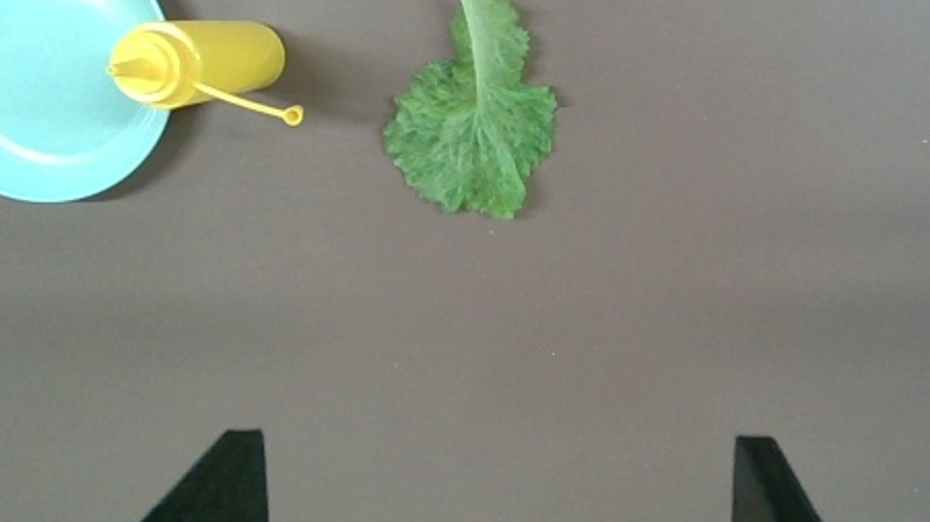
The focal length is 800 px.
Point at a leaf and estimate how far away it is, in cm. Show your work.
Location: (469, 131)
Edge pixels: (435, 202), (520, 26)
Size in the image = √((520 - 435)² + (202 - 26)²) = 195 px
Physical size ≈ 14.1 cm
Depth = focal length × physical size / size in the image = 800 × 14.1 / 195 = 57.8 cm
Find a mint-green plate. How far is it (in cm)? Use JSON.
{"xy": [15, 5], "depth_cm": 55.5}
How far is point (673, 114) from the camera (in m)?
0.574
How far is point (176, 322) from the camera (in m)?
0.605
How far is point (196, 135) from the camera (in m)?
0.578
